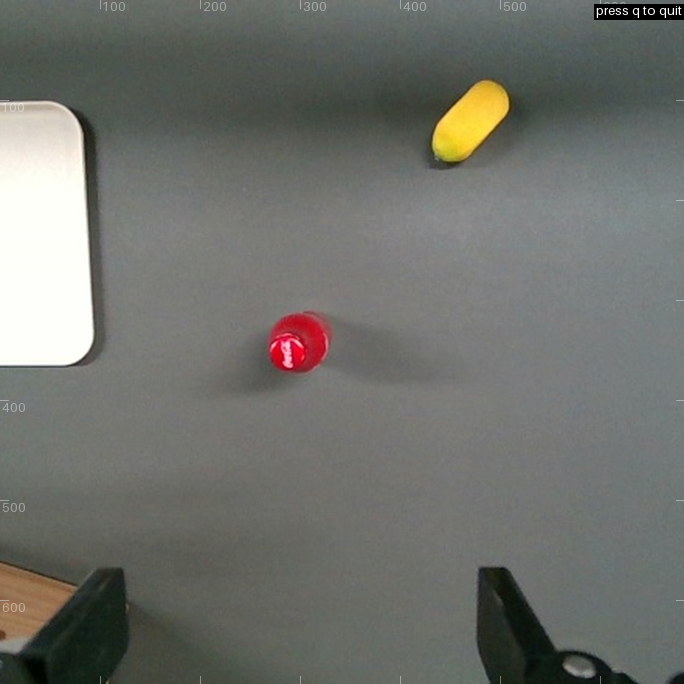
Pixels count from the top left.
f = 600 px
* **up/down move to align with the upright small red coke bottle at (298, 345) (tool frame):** 4 centimetres up
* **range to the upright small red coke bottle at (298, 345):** 45 centimetres
